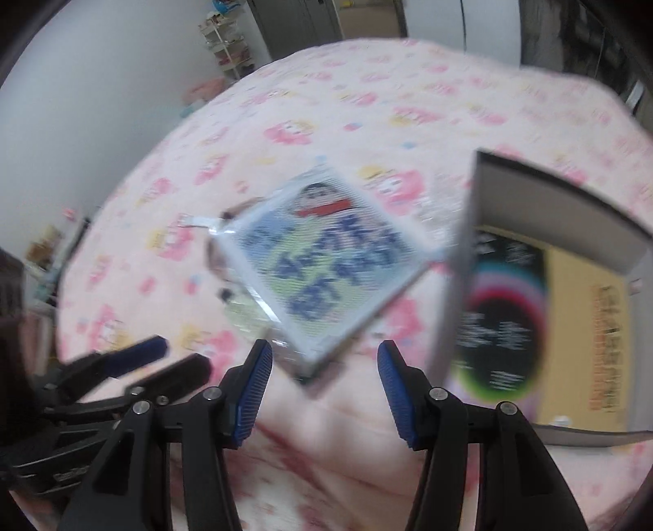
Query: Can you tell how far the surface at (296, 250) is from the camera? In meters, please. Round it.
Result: 0.26
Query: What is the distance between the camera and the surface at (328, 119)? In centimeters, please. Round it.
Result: 41
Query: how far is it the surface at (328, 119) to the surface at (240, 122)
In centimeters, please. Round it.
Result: 20
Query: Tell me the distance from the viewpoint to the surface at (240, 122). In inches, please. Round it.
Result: 18
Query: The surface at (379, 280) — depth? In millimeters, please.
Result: 246
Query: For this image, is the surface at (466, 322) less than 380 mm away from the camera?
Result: yes
